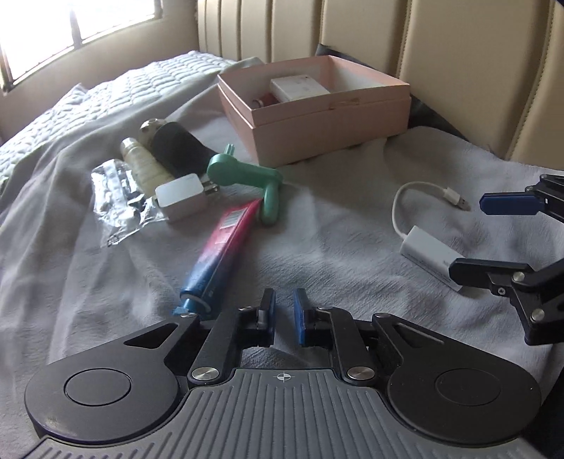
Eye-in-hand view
How far away does the white carton @ 299,86 sit from the point where this was shot?
(A) 18 cm
(B) 35 cm
(B)
I need the actual distance from the beige padded headboard @ 458,53 to the white carton @ 299,86, not the on-screen one.
(A) 11 cm
(B) 23 cm
(B)
If you measured straight from pixel 368,186 to pixel 276,328 with a ruler, what would you get?
(A) 11 cm
(B) 5 cm
(C) 16 cm
(D) 7 cm
(C)
The beige padded headboard @ 458,53 closer than 50 cm to the lens?
(A) Yes
(B) No
(A)
Now find how far pixel 375,256 is from pixel 208,195.
(A) 8 cm
(B) 4 cm
(C) 16 cm
(C)
